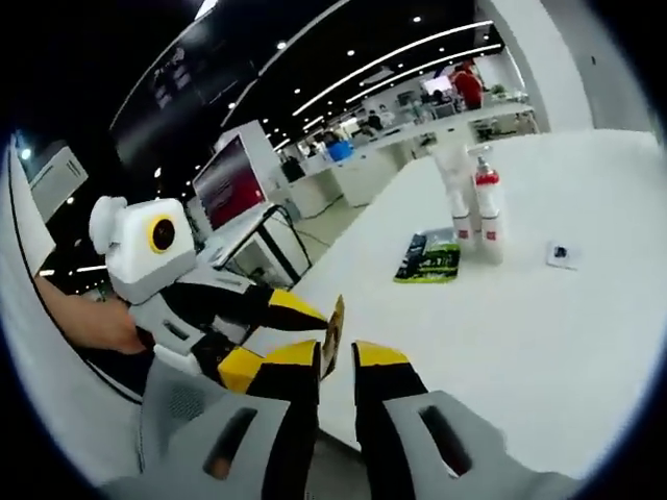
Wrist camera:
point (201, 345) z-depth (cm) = 9.8
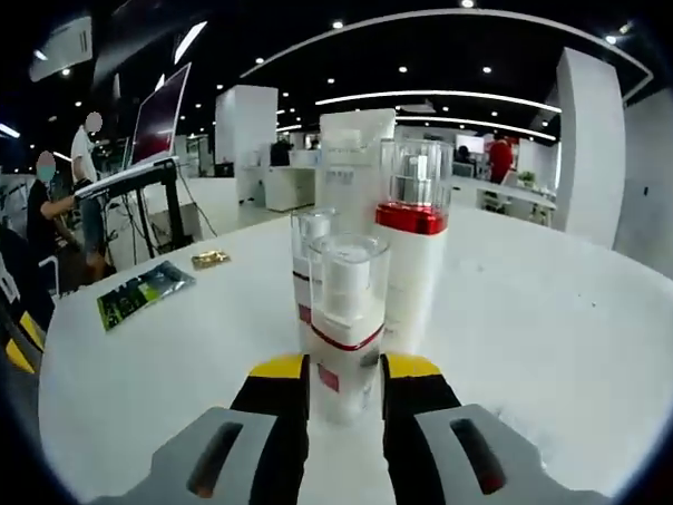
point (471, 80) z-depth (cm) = 292.1
